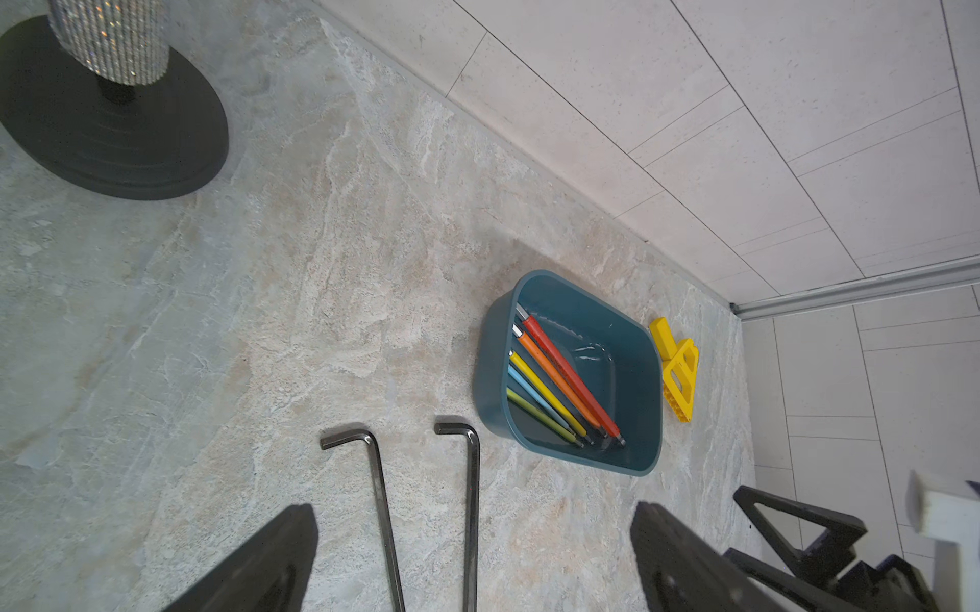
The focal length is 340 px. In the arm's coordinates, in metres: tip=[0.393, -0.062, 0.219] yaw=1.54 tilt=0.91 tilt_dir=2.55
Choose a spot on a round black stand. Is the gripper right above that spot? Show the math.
Round black stand: at (138, 143)
Going straight down, the gripper lands at: (322, 457)
Gap right in the picture ~ -0.133 m
Gap up in the picture ~ 0.183 m
Picture right, in the arm's axes = (cos(yaw), sin(yaw)) = (cos(1.54), sin(1.54)) = (0.031, 1.000)
Picture up, in the arm's axes = (-sin(yaw), cos(yaw)) = (-1.000, 0.031)
Move = gap right * picture right + gap up * picture up = -0.133 * (0.031, 1.000) + 0.183 * (-1.000, 0.031) = (-0.187, -0.127) m
Goal = tip + move = (0.393, -0.062) + (-0.187, -0.127) = (0.206, -0.189) m
Length of the move = sqrt((-0.187)**2 + (-0.127)**2) = 0.226 m
Lined up (within 0.02 m)? 0.226 >= 0.02, so no
